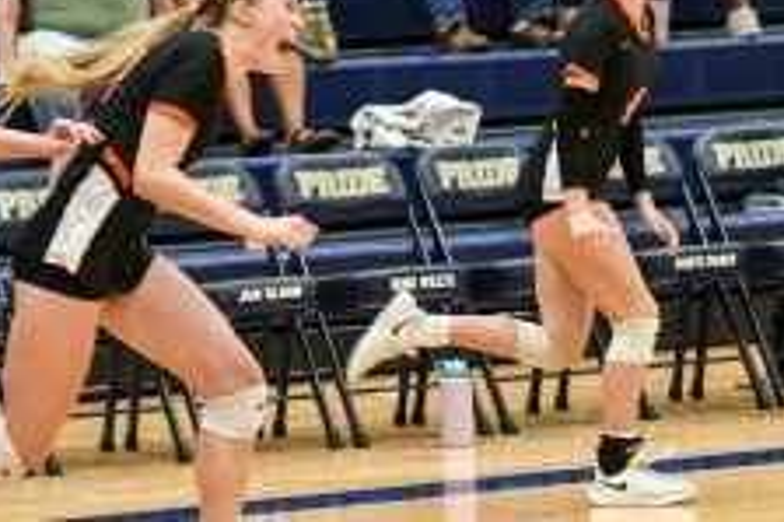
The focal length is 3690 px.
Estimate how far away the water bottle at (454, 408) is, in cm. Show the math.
Opposite edges: (452, 358), (458, 448)
True span ~ 33.9 cm
Span in pixels = sqrt((458 - 452)**2 + (448 - 358)**2) = 90 px
Distance = focal length * true span / span in pixels = 3690 * 33.9 / 90 = 1389.9 cm
